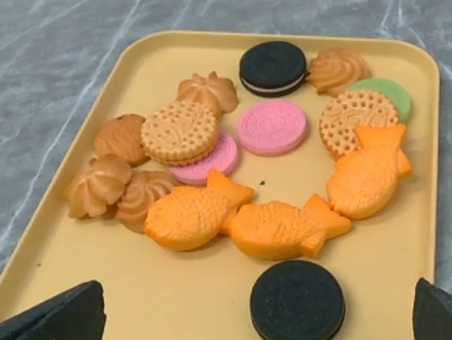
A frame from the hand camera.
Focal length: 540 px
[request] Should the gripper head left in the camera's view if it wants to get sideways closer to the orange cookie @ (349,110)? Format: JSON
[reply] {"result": "no"}
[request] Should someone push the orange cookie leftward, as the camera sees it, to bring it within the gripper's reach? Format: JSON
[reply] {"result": "yes"}
